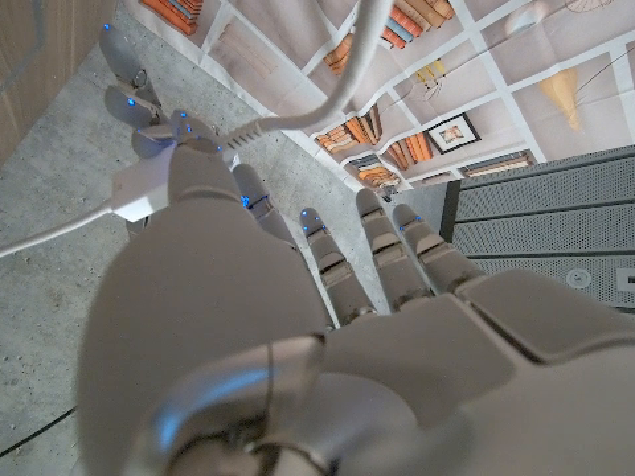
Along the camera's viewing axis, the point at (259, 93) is 82.7 cm out.
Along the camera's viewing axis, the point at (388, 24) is 54.3 cm out.
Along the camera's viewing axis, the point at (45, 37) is 46.4 cm out.
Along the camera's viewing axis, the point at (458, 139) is 72.2 cm out.
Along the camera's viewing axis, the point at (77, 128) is 66.0 cm out.
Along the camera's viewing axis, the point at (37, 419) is 58.6 cm out.
